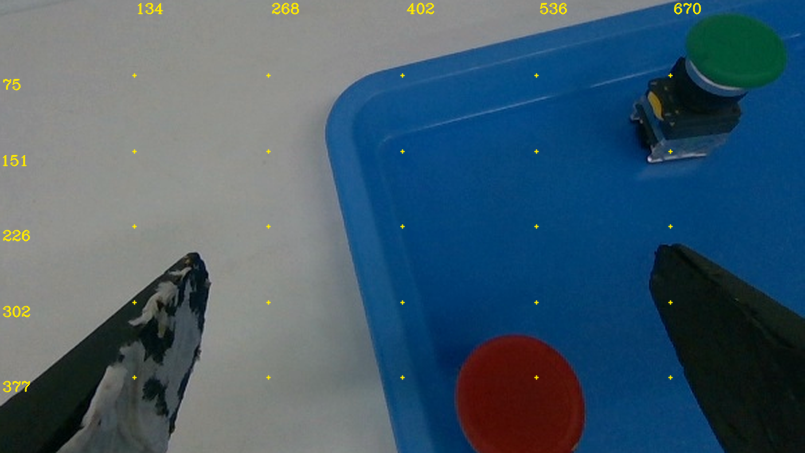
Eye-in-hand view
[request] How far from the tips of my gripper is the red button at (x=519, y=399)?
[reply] Distance from the fingertips to the red button at (x=519, y=399): 0.085 metres.
